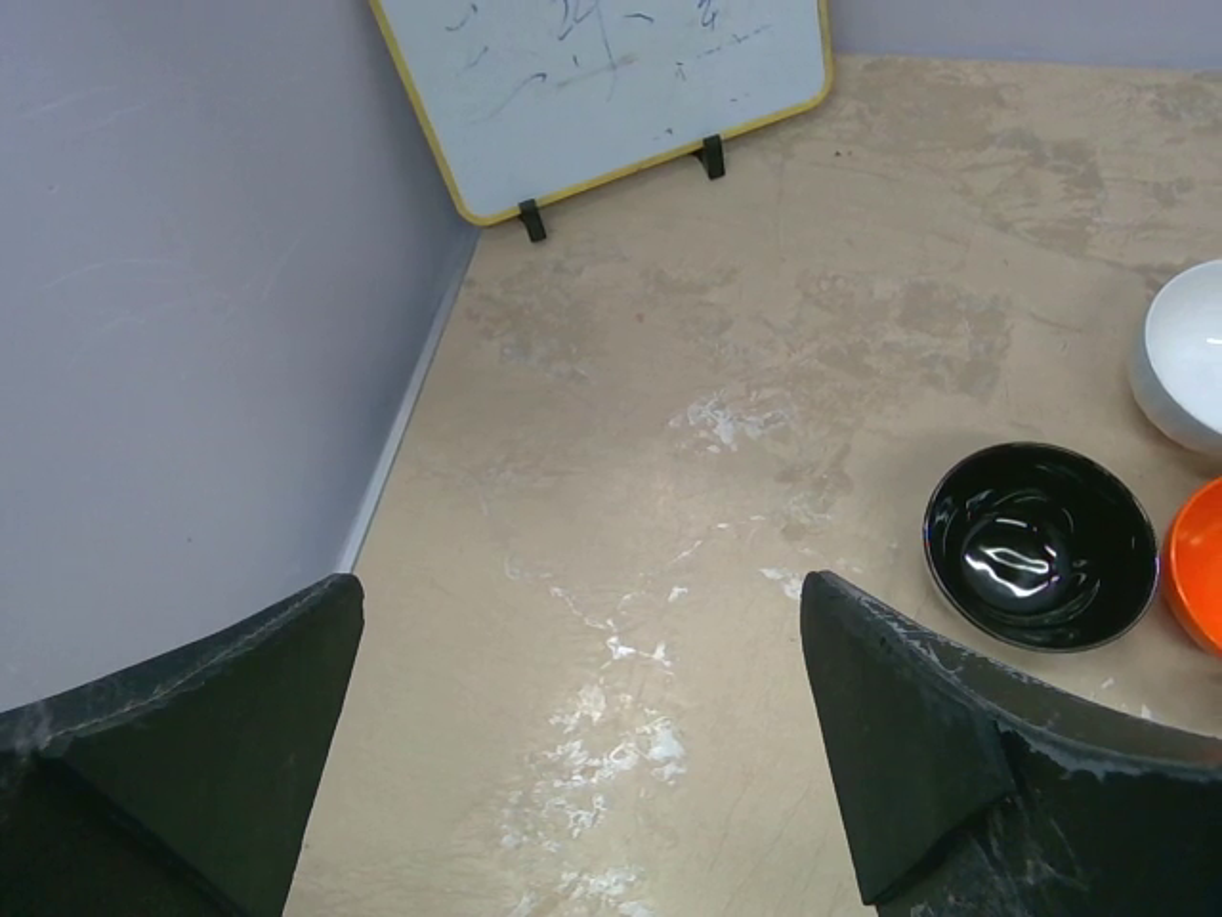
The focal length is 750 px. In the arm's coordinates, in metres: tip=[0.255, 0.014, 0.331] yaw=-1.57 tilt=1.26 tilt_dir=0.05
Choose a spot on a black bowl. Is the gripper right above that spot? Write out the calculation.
Black bowl: pixel (1041, 545)
Spot straight below the gripper: (689, 725)
Error right in the picture ≈ 0.204 m
Error up in the picture ≈ 0.090 m
Picture right, in the arm's axes = (cos(yaw), sin(yaw)) = (cos(-1.57), sin(-1.57)) = (0.001, -1.000)
Picture up, in the arm's axes = (-sin(yaw), cos(yaw)) = (1.000, 0.001)
Move = error right × picture right + error up × picture up = 0.204 × (0.001, -1.000) + 0.090 × (1.000, 0.001) = (0.090, -0.204) m
New position = tip + move = (0.255, 0.014) + (0.090, -0.204) = (0.345, -0.190) m
Distance to move = √(0.090² + (-0.204)²) = 0.223 m
Lined up (within 0.02 m)? 0.223 ≥ 0.02, so no
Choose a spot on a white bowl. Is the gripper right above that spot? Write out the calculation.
White bowl: pixel (1177, 354)
Spot straight below the gripper: (689, 725)
Error right in the picture ≈ 0.298 m
Error up in the picture ≈ 0.196 m
Picture right, in the arm's axes = (cos(yaw), sin(yaw)) = (cos(-1.57), sin(-1.57)) = (0.001, -1.000)
Picture up, in the arm's axes = (-sin(yaw), cos(yaw)) = (1.000, 0.001)
Move = error right × picture right + error up × picture up = 0.298 × (0.001, -1.000) + 0.196 × (1.000, 0.001) = (0.196, -0.298) m
New position = tip + move = (0.255, 0.014) + (0.196, -0.298) = (0.451, -0.284) m
Distance to move = √(0.196² + (-0.298)²) = 0.357 m
Lined up (within 0.02 m)? 0.357 ≥ 0.02, so no
